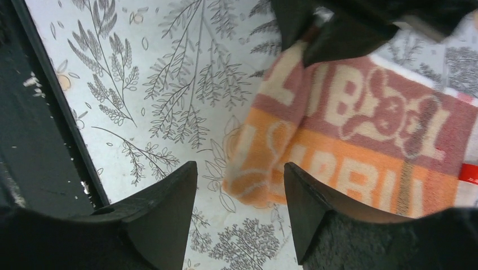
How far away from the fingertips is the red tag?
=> 7.9 inches
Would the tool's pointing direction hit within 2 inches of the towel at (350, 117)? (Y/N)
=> N
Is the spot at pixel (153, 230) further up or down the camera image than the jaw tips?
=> down
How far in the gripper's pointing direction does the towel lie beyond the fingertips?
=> 2.0 inches
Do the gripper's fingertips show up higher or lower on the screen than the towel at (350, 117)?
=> lower
